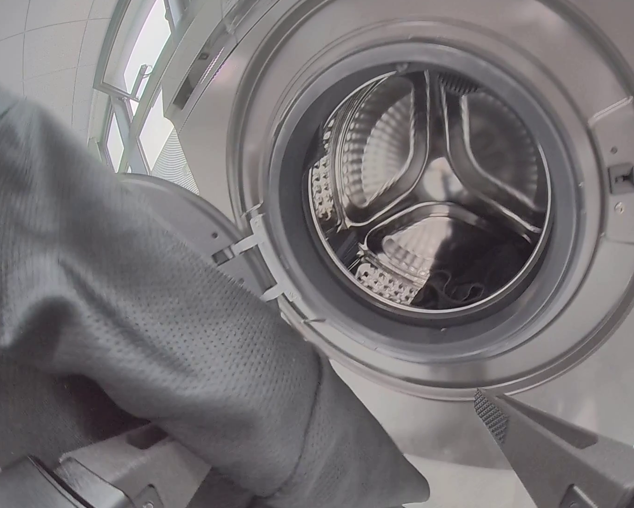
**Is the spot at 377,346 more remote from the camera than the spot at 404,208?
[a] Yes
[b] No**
[b] No

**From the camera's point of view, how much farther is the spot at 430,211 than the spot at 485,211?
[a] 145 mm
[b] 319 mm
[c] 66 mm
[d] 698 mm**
[c] 66 mm

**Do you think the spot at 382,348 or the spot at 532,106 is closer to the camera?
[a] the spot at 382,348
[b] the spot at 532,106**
[b] the spot at 532,106

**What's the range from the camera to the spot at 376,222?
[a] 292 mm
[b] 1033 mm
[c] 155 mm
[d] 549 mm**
[d] 549 mm

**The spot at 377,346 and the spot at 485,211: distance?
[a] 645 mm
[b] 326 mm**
[b] 326 mm

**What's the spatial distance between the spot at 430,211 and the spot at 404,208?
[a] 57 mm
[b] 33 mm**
[a] 57 mm

